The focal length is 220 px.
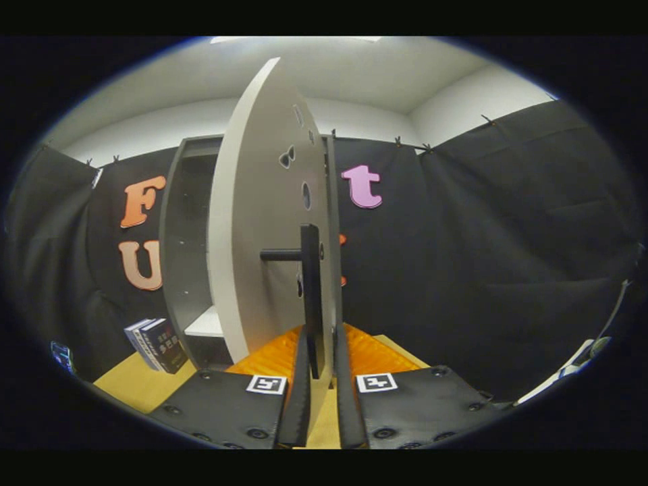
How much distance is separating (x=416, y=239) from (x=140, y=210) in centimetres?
148.9

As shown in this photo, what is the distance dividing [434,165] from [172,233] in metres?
1.287

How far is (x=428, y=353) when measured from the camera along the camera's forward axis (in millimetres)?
1050

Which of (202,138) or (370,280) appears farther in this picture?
(370,280)

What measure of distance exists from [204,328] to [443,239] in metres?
1.160

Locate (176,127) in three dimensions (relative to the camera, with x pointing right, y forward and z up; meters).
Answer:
(-1.209, 1.270, 1.118)

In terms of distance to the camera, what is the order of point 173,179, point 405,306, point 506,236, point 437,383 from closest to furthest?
point 437,383 < point 173,179 < point 506,236 < point 405,306

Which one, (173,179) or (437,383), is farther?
(173,179)

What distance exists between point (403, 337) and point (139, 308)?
1441 mm

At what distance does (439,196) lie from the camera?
3.556 ft

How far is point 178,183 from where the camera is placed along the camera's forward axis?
460mm

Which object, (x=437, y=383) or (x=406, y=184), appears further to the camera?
(x=406, y=184)

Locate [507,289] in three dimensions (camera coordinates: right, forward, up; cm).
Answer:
(86.9, 75.6, -23.8)

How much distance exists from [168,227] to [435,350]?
4.632ft

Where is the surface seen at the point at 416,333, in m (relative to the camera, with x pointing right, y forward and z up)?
(0.524, 1.069, -0.575)

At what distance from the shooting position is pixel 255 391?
60 millimetres

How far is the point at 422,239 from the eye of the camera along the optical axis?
1.108m

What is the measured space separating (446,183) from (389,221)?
417 millimetres

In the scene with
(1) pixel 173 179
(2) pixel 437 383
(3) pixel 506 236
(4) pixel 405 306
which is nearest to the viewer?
(2) pixel 437 383

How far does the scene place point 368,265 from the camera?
3.433 ft

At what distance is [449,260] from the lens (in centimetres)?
104.3

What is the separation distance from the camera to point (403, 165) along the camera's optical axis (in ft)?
3.696

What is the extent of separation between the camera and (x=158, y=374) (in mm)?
438
